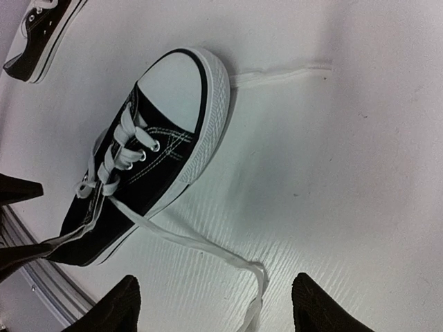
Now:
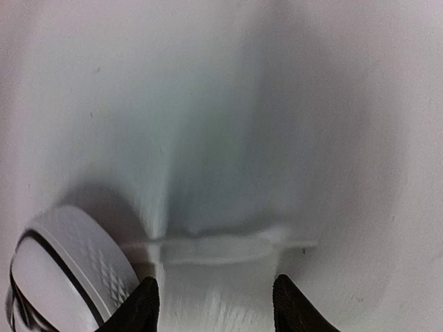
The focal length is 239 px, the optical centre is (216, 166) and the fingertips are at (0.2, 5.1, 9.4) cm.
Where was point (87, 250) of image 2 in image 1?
[215, 64]
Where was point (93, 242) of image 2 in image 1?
[217, 62]
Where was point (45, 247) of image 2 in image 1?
[192, 57]
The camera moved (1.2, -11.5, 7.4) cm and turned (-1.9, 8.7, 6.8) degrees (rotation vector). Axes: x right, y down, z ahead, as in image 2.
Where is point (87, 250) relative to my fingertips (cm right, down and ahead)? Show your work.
Match in image 1: (215, 64)
Lens distortion: too large to triangulate
Depth ≈ 8.2 cm
Right of the camera ≈ -5.1 cm
Down from the camera ≈ 3.3 cm
Offset = (right, down, depth) - fingertips = (-5.1, 3.3, 8.2) - (0.2, 5.1, 9.4) = (-5.3, -1.8, -1.2) cm
Between the fingers? no
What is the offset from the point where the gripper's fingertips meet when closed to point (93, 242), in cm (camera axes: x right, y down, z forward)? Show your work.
Match in image 1: (217, 62)
Lens distortion: too large to triangulate
Depth ≈ 8.6 cm
Right of the camera ≈ -5.0 cm
Down from the camera ≈ 3.1 cm
Offset = (right, down, depth) - fingertips = (-5.0, 3.1, 8.6) - (0.2, 5.1, 9.4) = (-5.2, -2.0, -0.8) cm
Between the fingers? no
